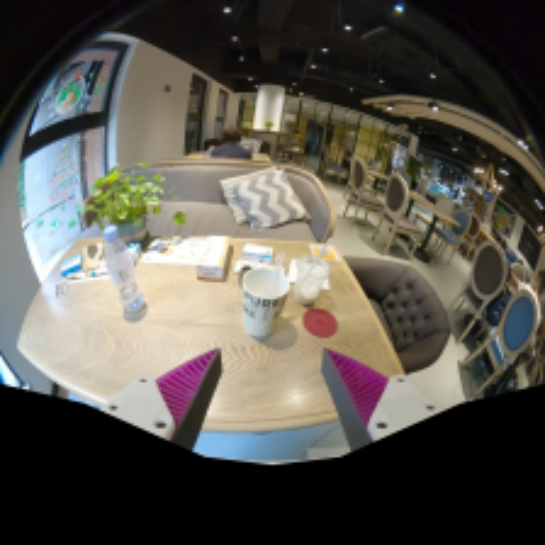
- Please tell me the depth of the white mug @ (263, 300) as seen from the camera. Answer in a sentence.
- The z-distance from the camera to the white mug @ (263, 300) is 37.2 cm.
- Give me the range from the camera to the grey sofa @ (195, 198). Answer in a sentence.
- The picture puts the grey sofa @ (195, 198) at a depth of 149.2 cm.
- Is it the book @ (200, 256) or the tissue box @ (259, 254) that's closer to the camera? Answer in a sentence.
- Weighing the book @ (200, 256) against the tissue box @ (259, 254) for camera distance, the nearer is the book.
- The armchair @ (409, 305) and the green potted plant @ (122, 205): which one is nearer to the camera? Answer in a sentence.
- Of the armchair @ (409, 305) and the green potted plant @ (122, 205), the lower depth value goes to the green potted plant.
- Need to know the nearer one: the round wooden table @ (171, 341) or the red coaster @ (319, 319). Answer in a sentence.
- From the camera's viewpoint, the closer of the round wooden table @ (171, 341) and the red coaster @ (319, 319) is the round wooden table.
- Give your best guess for how wide the white mug @ (263, 300) is. Answer in a sentence.
- The estimated width of the white mug @ (263, 300) is 7.3 cm.
- Along whichever side is longest, how long is the white mug @ (263, 300)? Answer in a sentence.
- Measured along its longest side, the white mug @ (263, 300) is about 14.5 cm.
- how far apart the red coaster @ (319, 319) and the tissue box @ (259, 254)
Answer in a sentence.
- distance from the red coaster @ (319, 319) to the tissue box @ (259, 254) is roughly 28.3 cm
